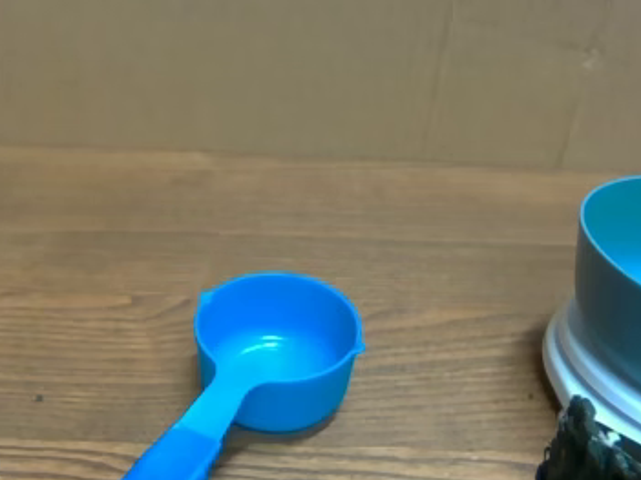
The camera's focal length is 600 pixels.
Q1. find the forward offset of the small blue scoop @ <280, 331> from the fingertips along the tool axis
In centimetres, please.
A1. Estimated 22.0cm.

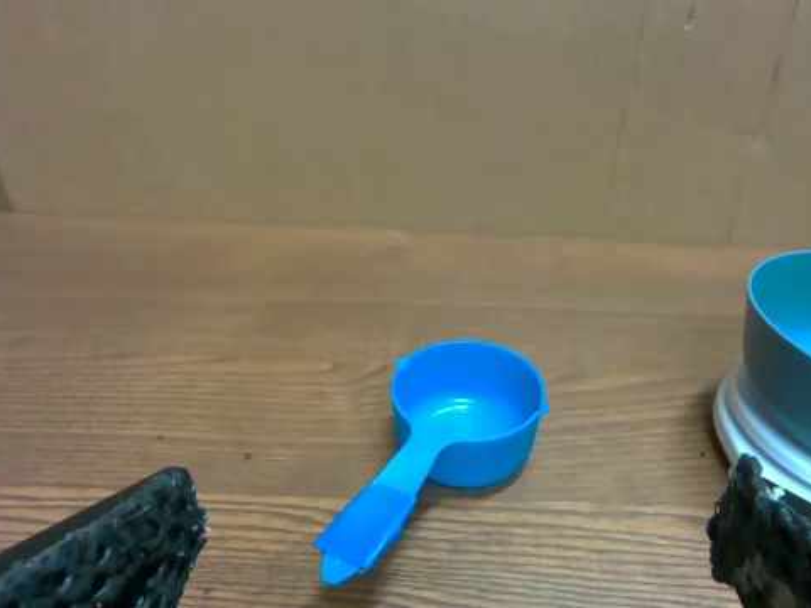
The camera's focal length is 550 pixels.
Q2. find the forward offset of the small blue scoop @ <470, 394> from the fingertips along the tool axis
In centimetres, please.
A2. Estimated 22.0cm.

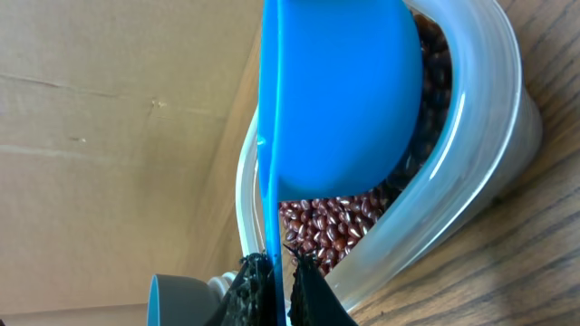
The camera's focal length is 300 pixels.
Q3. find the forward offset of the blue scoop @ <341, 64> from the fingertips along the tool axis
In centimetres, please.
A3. Estimated 1.1cm.

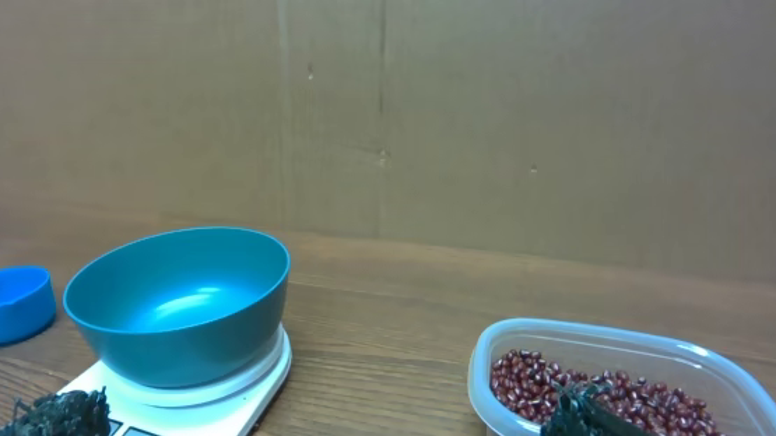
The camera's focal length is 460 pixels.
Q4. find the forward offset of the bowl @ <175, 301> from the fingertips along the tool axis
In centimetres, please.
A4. Estimated 29.0cm.

